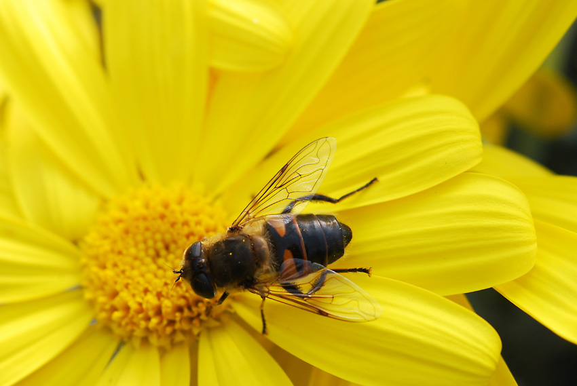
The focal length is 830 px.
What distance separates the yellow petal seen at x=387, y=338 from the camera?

6.1cm.

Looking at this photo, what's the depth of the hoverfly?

6.6cm.

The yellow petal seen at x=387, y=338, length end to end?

1.9cm.

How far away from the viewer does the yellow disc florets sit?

7.2cm.

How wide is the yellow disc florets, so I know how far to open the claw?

1.3cm.

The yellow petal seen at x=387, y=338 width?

0.8cm.

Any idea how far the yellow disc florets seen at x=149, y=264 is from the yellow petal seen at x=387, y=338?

2.3cm.

